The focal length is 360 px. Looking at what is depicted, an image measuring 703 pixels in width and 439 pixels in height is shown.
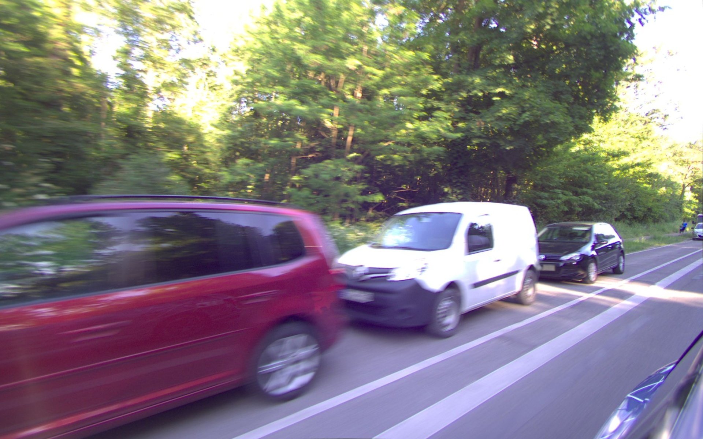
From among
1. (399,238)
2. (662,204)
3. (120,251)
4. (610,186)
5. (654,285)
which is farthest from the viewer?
(662,204)

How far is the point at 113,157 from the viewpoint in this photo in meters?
11.9

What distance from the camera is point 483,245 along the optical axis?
516 cm

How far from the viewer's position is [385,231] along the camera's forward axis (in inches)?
242

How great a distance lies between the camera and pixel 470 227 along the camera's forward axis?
616 centimetres

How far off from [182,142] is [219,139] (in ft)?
15.1

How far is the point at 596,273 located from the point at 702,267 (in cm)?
583

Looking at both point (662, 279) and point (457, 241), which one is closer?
point (457, 241)

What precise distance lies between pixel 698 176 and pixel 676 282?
274 ft

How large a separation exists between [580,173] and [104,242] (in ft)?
97.0

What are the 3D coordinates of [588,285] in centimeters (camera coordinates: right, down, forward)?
(549, 154, 823)

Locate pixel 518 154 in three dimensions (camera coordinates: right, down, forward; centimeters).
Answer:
(864, -293, 1831)

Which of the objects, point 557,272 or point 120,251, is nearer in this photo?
point 120,251

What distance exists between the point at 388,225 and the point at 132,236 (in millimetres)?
4385

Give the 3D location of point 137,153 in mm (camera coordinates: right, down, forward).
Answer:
(-6949, -1984, 12086)

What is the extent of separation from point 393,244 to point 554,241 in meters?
6.10

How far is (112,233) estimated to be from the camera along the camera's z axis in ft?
7.78

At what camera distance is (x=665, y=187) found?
41.8 metres

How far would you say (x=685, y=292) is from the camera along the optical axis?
24.4 feet

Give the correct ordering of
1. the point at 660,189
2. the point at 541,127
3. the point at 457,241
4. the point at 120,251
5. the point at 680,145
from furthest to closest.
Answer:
the point at 680,145 → the point at 660,189 → the point at 541,127 → the point at 457,241 → the point at 120,251

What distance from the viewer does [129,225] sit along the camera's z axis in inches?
94.2

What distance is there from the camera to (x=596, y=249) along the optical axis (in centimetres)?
891

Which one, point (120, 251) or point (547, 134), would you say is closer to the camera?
point (120, 251)
